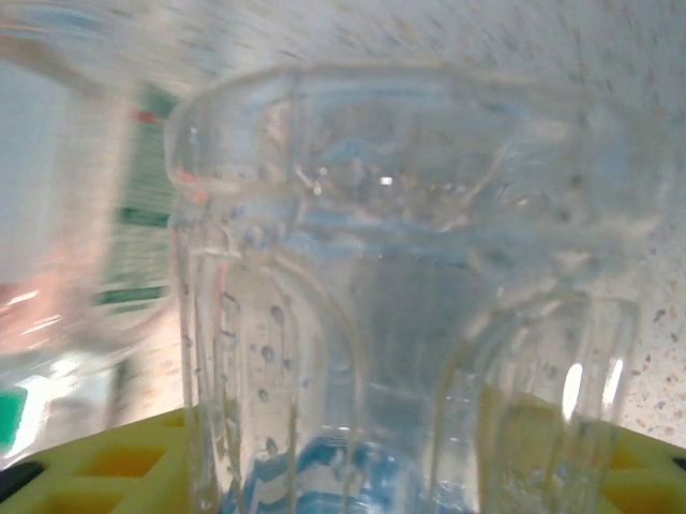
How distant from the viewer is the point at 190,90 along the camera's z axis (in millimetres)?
169

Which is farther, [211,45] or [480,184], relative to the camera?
[211,45]

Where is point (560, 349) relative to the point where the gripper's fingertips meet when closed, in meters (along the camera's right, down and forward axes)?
(0.061, -0.009, 0.027)

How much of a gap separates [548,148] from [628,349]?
0.211 ft

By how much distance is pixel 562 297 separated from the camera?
4.75 inches

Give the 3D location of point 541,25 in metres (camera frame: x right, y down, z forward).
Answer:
(0.064, -0.077, 0.135)

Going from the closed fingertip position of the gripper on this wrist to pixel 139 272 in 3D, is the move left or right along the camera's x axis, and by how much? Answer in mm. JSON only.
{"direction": "left", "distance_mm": 71}

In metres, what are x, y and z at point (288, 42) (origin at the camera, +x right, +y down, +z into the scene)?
(-0.021, -0.083, 0.159)

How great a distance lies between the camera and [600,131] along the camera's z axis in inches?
4.90

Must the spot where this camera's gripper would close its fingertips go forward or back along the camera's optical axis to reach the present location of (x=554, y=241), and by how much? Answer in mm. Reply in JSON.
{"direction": "forward", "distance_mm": 31}

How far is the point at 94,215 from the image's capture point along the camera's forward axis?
132 millimetres

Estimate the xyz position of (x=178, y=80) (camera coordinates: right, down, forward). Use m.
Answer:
(-0.068, -0.074, 0.171)

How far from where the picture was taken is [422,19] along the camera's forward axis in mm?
145

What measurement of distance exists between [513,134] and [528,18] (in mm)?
41

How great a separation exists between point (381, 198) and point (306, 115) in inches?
1.51

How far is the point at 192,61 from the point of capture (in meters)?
0.17

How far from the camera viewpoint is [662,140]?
12.4 centimetres

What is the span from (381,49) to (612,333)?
11.9 centimetres

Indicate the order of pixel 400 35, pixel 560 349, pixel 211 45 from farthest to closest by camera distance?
pixel 211 45
pixel 400 35
pixel 560 349

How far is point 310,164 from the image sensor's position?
0.14 m

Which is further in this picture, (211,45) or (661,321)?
(211,45)

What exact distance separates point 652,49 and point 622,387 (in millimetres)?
102

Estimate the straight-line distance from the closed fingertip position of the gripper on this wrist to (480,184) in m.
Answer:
0.08

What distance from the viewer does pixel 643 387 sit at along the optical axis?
0.12 metres

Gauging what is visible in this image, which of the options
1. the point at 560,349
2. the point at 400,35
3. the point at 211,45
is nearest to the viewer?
the point at 560,349

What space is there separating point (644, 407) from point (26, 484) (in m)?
0.15
